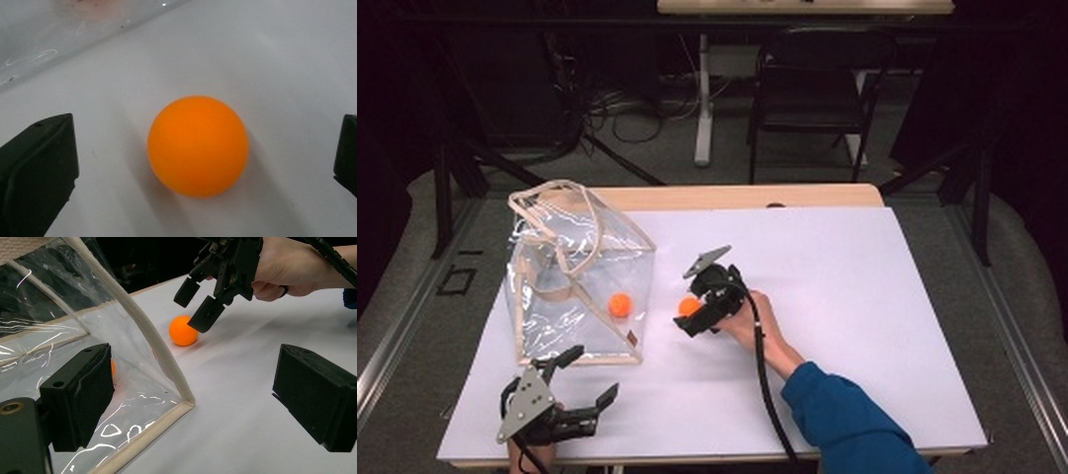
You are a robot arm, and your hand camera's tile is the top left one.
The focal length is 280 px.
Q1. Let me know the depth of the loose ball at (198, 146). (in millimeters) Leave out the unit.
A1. 97

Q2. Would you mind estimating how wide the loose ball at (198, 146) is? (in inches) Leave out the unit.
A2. 1.5

